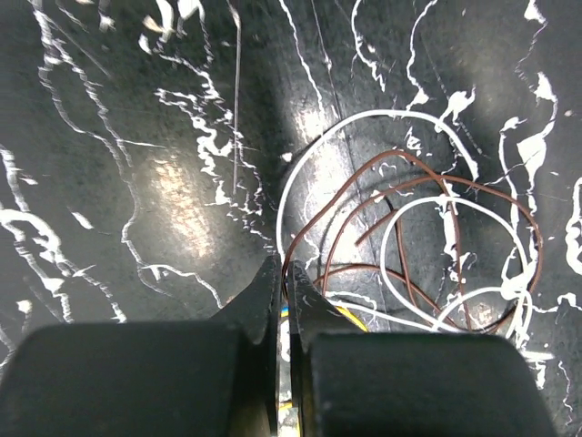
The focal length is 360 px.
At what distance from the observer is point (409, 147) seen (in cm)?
16.8

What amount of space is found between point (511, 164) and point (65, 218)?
0.219m

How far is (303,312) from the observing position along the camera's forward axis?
0.088 m

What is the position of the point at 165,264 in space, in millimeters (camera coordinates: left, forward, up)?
(64, 179, -22)

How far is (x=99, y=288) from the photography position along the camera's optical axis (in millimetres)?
180

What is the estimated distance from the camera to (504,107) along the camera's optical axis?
165mm

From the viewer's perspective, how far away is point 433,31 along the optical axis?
0.498 ft

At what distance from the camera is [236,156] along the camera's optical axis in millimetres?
163

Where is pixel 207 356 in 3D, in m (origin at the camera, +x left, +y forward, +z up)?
(0.010, 0.041, -0.016)

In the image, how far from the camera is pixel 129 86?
0.491 feet

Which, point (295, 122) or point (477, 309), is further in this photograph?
point (477, 309)

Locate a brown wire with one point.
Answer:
[397, 152]

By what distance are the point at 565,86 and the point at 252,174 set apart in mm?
152

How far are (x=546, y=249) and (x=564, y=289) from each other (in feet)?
0.102

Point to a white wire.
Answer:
(382, 113)

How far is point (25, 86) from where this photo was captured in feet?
0.481

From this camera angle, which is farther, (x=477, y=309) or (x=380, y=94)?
(x=477, y=309)

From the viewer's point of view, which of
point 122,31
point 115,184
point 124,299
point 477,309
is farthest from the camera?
point 477,309

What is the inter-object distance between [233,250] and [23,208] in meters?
0.099
